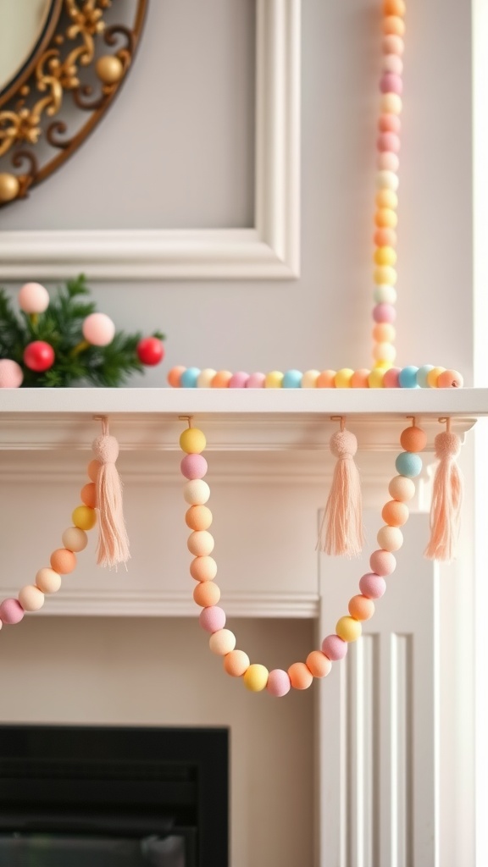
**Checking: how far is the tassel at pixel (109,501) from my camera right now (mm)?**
~1065 millimetres

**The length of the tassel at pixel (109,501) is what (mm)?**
~133 millimetres

